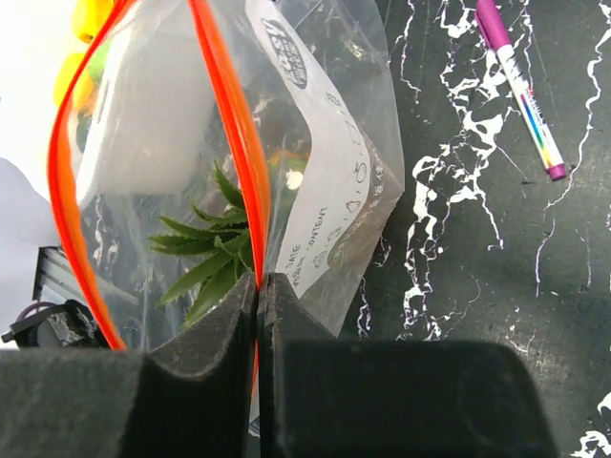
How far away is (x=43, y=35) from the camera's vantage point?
1.722 feet

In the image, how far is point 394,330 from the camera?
1.122 feet

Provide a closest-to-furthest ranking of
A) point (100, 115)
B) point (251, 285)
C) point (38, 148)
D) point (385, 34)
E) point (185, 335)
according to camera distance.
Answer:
1. point (185, 335)
2. point (251, 285)
3. point (100, 115)
4. point (385, 34)
5. point (38, 148)

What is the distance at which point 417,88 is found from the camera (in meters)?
0.339

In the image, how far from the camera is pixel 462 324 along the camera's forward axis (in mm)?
314

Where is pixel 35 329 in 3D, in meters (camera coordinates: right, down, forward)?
(-0.278, 0.104, 0.407)

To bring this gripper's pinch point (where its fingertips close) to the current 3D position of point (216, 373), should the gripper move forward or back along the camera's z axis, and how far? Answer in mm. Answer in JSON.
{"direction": "back", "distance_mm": 81}

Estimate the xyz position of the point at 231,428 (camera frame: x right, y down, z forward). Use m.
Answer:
(-0.015, 0.040, 0.082)

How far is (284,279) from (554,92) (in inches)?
10.04

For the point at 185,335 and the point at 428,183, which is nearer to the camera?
the point at 185,335

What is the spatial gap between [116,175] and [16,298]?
470mm

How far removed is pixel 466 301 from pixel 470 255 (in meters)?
0.035

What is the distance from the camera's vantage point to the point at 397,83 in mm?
349

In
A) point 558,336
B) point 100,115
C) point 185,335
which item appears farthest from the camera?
point 100,115

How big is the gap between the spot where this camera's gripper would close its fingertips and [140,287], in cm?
41.1

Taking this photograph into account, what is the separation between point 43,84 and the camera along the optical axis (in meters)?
0.542

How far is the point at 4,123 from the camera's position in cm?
50.5

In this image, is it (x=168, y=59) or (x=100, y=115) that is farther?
(x=168, y=59)

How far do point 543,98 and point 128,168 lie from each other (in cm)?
34.2

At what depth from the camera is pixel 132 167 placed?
1.258 feet

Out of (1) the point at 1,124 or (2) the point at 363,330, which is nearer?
(2) the point at 363,330

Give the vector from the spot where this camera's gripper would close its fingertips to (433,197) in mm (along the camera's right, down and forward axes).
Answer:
(116, -43, 180)

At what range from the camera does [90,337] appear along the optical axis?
425 millimetres

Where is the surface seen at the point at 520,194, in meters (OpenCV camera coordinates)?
(0.150, -0.024, 0.296)

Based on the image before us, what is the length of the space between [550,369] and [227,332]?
0.894ft

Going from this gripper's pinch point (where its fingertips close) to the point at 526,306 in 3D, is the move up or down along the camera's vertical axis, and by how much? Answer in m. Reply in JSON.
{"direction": "down", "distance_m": 0.035}

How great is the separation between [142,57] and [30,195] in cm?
45.3
